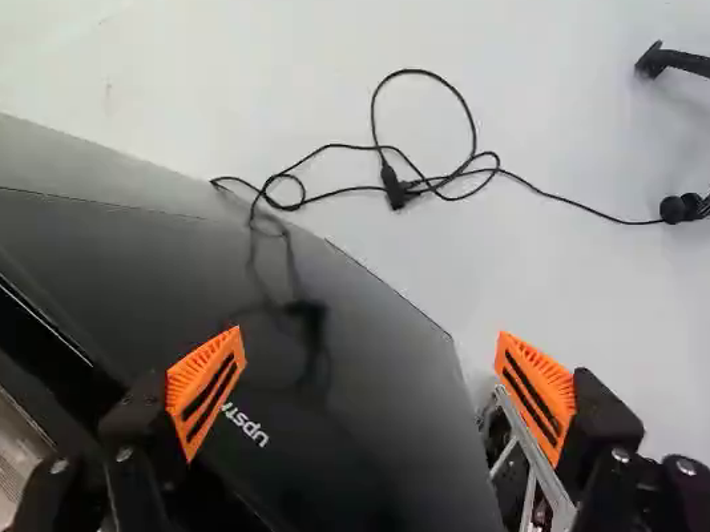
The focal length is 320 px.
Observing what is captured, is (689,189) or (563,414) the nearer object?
(563,414)

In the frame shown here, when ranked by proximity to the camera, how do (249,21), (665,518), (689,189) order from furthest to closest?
(249,21) → (689,189) → (665,518)

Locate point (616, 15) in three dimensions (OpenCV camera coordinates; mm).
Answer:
(672, -646, 771)

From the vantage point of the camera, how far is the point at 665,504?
9.1 centimetres

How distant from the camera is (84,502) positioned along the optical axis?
10.3 cm

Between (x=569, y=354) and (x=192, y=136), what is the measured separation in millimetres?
1306

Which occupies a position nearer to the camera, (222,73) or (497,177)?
(497,177)

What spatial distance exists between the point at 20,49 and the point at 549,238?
201.0 cm

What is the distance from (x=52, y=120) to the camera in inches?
46.93

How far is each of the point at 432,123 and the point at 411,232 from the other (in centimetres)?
30.9

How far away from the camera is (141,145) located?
3.618 ft

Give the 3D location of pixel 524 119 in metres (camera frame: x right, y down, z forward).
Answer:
(0.454, -0.393, 0.831)

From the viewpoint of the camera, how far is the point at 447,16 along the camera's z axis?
865 millimetres

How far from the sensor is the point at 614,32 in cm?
77.4

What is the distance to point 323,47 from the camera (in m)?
0.946

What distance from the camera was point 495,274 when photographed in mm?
857

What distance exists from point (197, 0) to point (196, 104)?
333 mm
